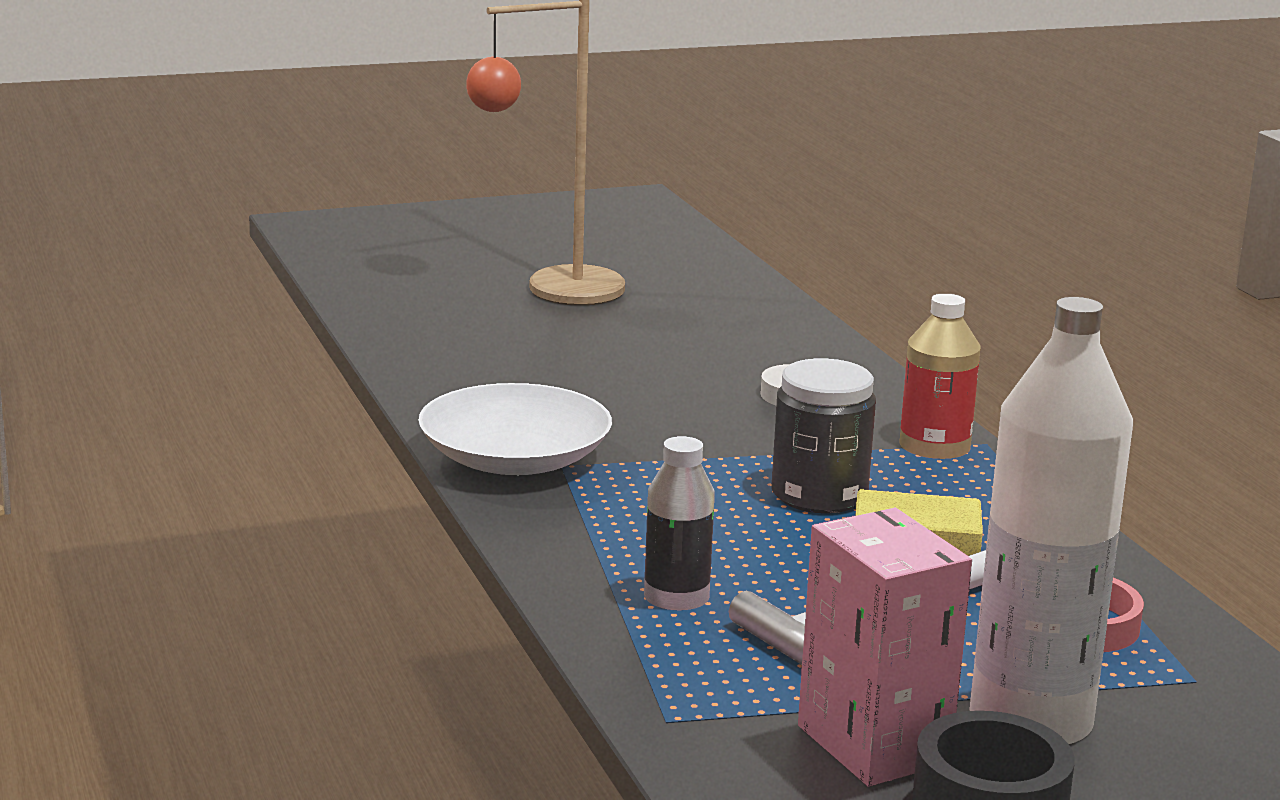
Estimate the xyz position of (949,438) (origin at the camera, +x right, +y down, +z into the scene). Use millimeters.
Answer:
(282, 35, 1937)

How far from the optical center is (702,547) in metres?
1.639

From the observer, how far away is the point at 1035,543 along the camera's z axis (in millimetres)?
1428

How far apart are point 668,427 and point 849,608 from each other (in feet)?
1.980

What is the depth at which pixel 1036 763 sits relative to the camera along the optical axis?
1412 millimetres

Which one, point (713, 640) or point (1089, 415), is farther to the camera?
point (713, 640)

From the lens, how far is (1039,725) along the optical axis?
4.648 ft

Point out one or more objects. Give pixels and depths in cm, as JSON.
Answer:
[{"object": "bottle", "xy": [1054, 531], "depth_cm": 142.1}]

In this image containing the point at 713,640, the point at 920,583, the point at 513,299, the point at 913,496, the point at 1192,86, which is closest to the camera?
the point at 920,583

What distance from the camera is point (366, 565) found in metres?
3.190

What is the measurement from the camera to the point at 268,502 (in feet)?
11.101

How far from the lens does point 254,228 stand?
8.333 ft

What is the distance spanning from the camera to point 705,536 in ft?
5.375

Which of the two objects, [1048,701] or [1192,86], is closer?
[1048,701]

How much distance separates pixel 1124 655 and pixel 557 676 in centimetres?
42.9

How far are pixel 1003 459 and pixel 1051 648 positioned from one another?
0.445 feet

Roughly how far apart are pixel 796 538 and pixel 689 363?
1.344 feet

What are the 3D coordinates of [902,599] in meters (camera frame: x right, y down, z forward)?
(0.170, 0.129, 1.380)
